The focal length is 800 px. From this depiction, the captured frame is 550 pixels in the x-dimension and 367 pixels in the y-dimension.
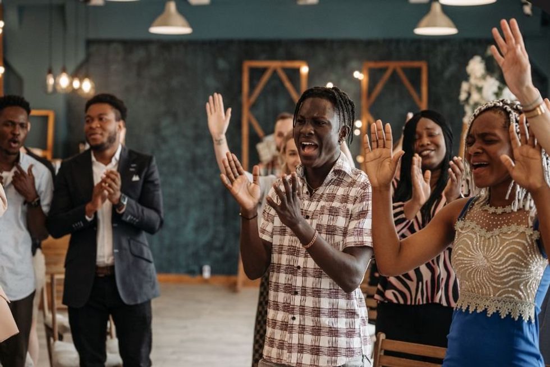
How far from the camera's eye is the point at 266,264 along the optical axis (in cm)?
251

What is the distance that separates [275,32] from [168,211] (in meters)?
2.67

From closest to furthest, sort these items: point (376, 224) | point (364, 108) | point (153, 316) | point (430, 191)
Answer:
point (376, 224) → point (430, 191) → point (153, 316) → point (364, 108)

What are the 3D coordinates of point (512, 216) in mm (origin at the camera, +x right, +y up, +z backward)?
(617, -85, -2070)

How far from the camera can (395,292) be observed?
3369mm

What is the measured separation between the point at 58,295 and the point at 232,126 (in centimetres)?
327

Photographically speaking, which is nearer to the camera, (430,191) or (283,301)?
(283,301)

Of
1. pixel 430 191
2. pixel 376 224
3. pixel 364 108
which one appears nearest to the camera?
pixel 376 224

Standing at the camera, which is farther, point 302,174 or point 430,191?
point 430,191

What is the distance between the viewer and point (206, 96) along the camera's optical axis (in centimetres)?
1021

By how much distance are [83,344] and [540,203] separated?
2642 mm

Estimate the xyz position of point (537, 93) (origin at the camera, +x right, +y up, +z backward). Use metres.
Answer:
(0.64, 0.22, -1.95)

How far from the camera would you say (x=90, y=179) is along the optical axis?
405cm

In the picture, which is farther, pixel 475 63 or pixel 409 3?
pixel 409 3

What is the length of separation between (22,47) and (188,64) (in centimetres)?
220

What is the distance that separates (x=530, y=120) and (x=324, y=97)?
2.47 ft

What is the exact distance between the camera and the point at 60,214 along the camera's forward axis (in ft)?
13.0

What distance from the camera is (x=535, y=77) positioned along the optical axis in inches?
387

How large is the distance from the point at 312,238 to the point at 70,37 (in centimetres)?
879

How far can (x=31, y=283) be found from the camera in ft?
13.5

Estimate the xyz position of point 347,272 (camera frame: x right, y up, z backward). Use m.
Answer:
(0.21, -0.26, -2.30)

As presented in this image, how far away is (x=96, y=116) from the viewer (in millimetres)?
4059

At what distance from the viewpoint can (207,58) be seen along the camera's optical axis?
402 inches
